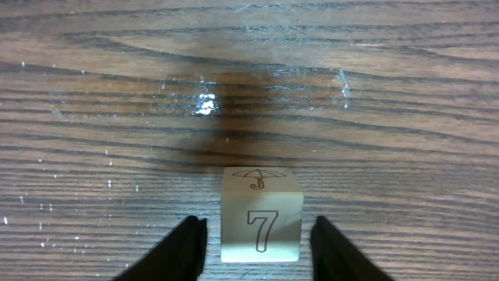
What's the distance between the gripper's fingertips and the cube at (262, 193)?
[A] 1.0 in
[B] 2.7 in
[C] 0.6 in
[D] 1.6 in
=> C
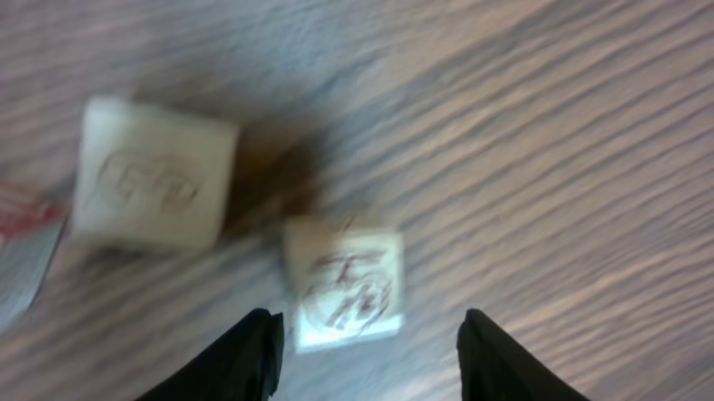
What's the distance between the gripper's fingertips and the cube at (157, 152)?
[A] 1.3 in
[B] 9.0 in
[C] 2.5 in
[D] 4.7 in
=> C
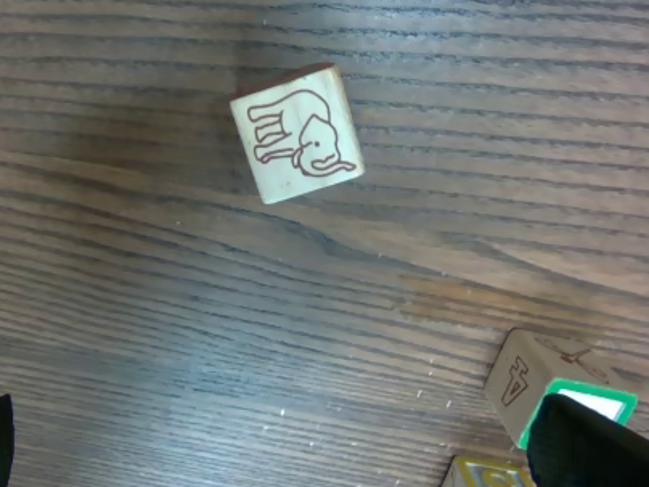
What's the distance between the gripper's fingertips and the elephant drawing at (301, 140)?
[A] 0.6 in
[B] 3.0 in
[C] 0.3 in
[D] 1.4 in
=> B
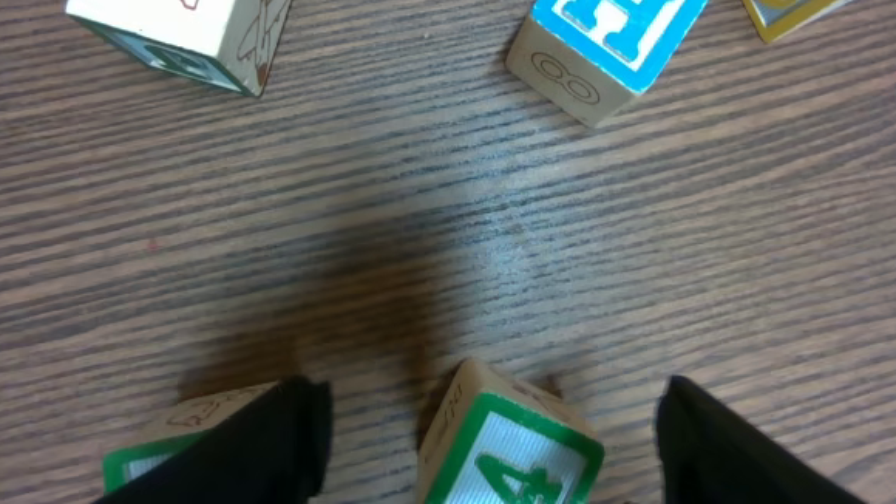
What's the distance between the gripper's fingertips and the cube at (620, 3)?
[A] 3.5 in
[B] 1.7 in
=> A
